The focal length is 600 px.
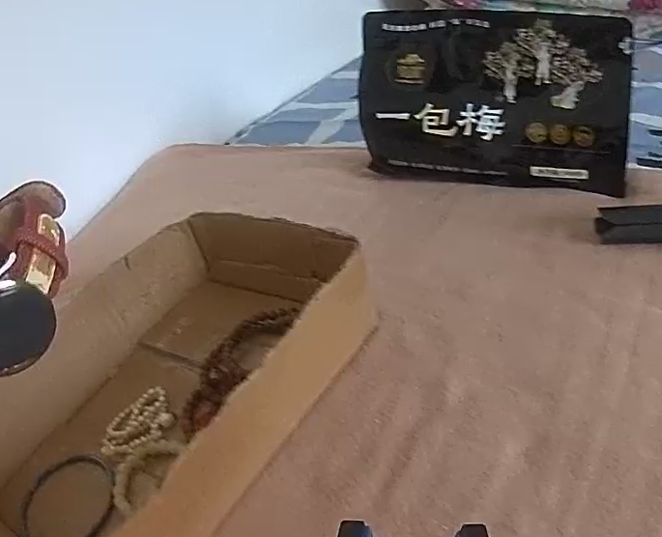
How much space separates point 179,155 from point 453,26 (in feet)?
1.19

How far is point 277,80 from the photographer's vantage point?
902mm

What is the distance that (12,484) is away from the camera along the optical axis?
0.33m

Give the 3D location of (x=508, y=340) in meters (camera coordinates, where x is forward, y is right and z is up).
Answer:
(0.346, 0.107, -0.042)

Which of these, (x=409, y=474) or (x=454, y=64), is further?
(x=454, y=64)

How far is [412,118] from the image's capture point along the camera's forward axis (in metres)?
0.51

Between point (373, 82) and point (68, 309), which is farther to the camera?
point (373, 82)

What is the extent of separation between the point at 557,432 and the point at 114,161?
0.58 meters

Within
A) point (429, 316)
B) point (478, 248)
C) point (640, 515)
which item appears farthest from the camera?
point (478, 248)

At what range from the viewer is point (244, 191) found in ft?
1.96

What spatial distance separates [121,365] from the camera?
16.02 inches

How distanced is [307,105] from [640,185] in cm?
53.0

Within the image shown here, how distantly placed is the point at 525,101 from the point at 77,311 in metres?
0.38

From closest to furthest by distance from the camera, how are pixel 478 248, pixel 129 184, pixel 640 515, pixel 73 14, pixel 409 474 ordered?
pixel 640 515 < pixel 409 474 < pixel 478 248 < pixel 73 14 < pixel 129 184

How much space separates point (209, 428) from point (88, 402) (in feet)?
0.57

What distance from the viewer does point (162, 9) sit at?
2.261 ft

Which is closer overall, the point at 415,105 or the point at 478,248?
the point at 478,248

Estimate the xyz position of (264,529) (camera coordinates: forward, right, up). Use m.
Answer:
(0.274, -0.036, -0.128)

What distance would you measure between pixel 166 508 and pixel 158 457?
94mm

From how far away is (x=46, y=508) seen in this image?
30.8 cm

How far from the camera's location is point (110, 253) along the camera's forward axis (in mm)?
564

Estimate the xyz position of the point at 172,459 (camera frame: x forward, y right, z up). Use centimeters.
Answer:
(32.2, -9.4, -10.6)

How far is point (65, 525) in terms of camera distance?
0.968ft
